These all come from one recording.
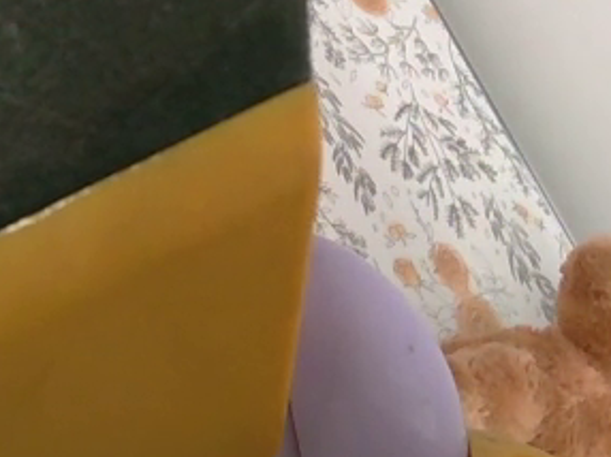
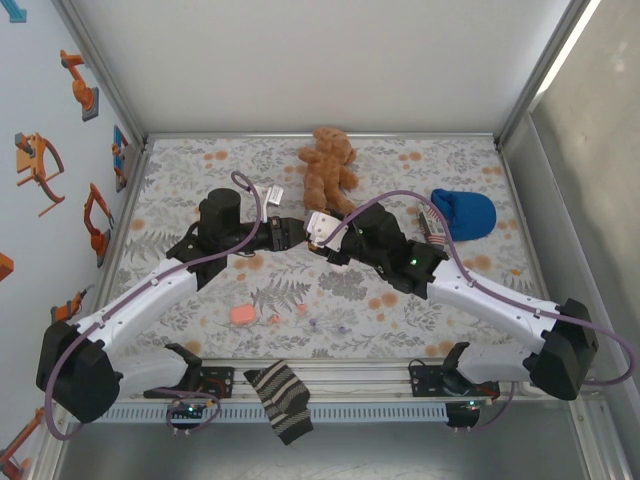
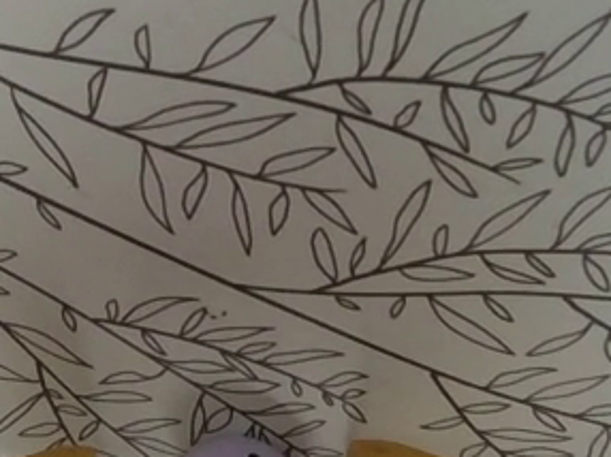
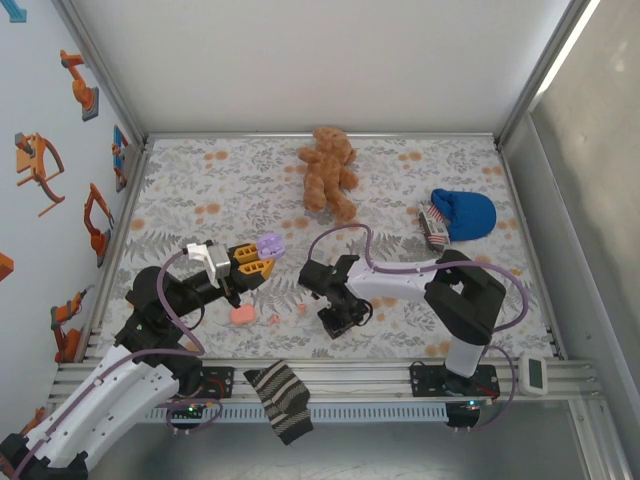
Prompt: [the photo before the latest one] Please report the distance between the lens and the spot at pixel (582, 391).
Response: Somewhere near 9.0 cm.

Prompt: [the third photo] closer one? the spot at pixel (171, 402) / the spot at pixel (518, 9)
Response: The spot at pixel (518, 9) is the nearer one.

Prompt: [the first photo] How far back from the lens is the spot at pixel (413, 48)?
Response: It's roughly 62.7 cm from the lens.

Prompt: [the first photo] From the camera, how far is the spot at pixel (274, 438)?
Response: It's 6.9 cm away.

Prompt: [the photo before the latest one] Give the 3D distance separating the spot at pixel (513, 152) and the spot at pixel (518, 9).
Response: It comes to 1.3 cm.

